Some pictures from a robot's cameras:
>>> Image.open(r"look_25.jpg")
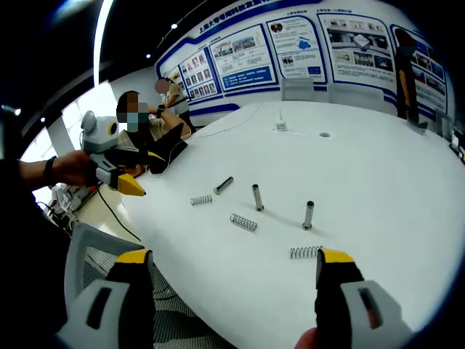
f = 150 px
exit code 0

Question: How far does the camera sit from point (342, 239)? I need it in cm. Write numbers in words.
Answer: nineteen centimetres

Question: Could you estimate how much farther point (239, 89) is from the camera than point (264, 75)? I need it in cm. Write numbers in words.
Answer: forty-seven centimetres

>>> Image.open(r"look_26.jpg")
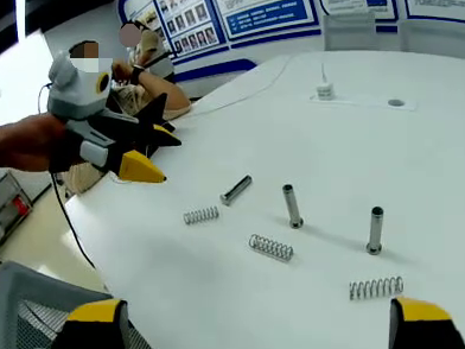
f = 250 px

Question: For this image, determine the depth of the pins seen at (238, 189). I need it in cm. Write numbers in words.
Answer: thirty-seven centimetres

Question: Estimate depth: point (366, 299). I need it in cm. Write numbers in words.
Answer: eighteen centimetres

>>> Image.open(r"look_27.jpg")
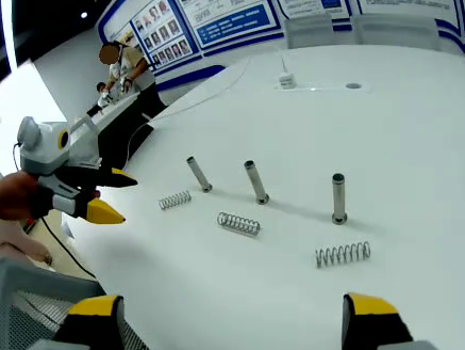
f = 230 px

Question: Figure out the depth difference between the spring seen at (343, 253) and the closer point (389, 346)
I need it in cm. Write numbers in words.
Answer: thirteen centimetres

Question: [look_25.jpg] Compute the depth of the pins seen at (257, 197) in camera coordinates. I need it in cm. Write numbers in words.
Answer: twenty-seven centimetres

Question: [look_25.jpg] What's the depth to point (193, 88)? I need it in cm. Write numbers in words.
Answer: three hundred four centimetres

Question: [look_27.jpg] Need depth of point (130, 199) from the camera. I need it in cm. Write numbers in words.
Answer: forty-one centimetres

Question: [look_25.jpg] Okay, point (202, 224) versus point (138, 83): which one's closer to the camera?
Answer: point (202, 224)

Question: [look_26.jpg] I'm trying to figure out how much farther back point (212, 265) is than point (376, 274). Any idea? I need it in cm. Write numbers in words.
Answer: nine centimetres

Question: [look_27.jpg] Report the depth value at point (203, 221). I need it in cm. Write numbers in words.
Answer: twenty-nine centimetres

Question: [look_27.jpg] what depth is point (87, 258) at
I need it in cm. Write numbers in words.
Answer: thirty-two centimetres

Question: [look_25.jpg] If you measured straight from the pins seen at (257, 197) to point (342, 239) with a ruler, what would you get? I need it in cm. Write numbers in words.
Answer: seventeen centimetres

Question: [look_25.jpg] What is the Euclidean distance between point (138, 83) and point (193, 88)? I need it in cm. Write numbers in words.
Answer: two hundred five centimetres

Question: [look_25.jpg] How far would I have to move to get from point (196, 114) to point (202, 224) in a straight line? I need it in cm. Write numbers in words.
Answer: three hundred eighty-six centimetres

